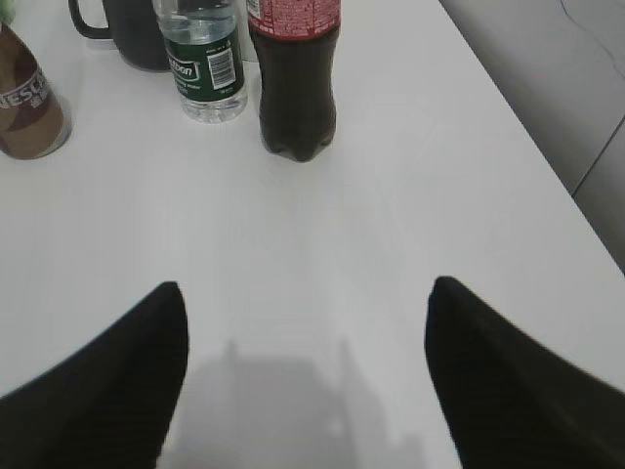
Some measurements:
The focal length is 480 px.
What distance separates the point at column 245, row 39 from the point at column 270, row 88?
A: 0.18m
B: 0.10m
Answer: B
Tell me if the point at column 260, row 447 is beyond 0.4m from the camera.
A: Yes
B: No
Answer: B
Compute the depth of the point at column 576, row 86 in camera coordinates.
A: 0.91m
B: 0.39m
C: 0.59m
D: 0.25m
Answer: B
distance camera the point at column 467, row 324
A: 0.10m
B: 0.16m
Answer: A
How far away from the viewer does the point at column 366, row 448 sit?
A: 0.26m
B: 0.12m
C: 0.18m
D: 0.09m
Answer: A
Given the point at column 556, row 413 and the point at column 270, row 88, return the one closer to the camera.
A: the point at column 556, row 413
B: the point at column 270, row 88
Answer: A
